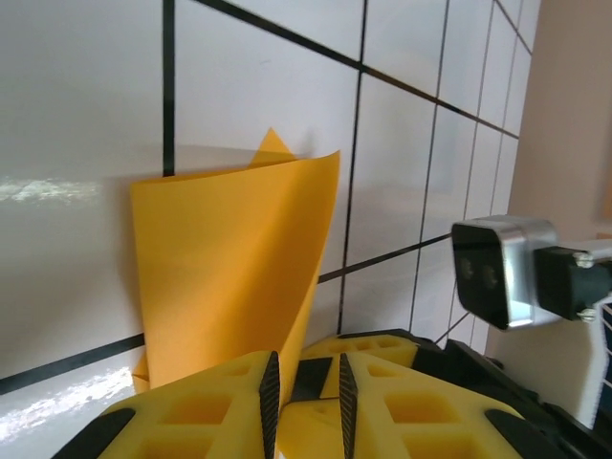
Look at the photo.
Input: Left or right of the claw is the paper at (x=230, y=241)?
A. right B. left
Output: B.
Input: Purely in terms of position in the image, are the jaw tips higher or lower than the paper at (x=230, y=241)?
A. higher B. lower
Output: B.
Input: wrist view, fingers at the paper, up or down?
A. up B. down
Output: A.
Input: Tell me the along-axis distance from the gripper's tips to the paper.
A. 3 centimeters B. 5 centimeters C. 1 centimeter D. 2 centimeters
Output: B.
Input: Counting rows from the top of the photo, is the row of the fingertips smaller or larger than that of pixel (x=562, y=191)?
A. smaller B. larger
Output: B.
